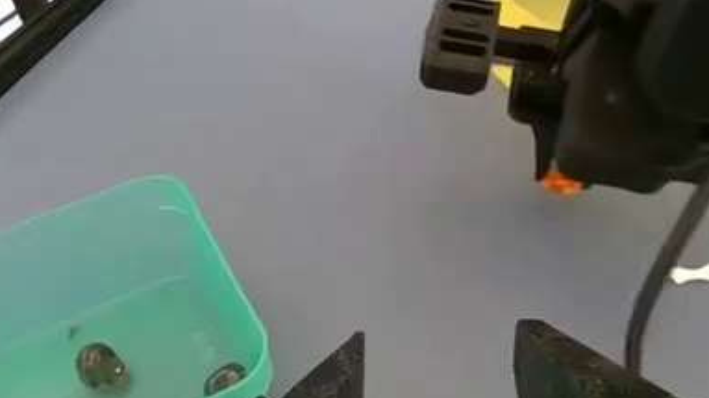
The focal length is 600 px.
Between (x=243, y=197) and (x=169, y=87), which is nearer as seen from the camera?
(x=243, y=197)

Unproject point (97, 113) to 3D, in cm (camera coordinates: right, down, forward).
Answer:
(-18.2, -6.0, 43.4)

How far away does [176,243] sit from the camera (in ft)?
1.021

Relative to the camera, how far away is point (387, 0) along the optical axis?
0.534m

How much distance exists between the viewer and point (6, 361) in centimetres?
29.5

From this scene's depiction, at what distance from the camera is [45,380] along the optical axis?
0.941 feet

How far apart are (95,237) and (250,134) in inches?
5.81

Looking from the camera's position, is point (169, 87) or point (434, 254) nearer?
point (434, 254)

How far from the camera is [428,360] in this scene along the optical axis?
28.8cm

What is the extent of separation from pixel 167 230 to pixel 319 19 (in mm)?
276

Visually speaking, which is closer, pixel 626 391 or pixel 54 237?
pixel 626 391

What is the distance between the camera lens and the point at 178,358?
293 mm

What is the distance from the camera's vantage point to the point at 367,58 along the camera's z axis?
0.474m

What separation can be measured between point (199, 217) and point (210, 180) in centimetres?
11.6

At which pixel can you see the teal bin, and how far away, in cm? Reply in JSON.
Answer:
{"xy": [173, 258], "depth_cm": 31.8}

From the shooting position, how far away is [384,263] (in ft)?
1.090

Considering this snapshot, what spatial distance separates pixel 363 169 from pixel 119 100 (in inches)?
7.56

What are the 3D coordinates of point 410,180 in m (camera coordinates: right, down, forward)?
(0.035, -0.011, 0.378)
